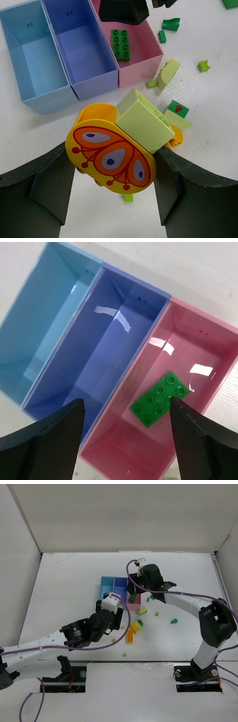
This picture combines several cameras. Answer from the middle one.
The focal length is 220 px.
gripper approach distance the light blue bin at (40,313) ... 14.9 cm
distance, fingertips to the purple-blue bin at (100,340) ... 14.5 cm
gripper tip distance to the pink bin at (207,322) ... 9.8 cm
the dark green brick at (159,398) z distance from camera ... 24.1 cm
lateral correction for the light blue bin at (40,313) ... Left
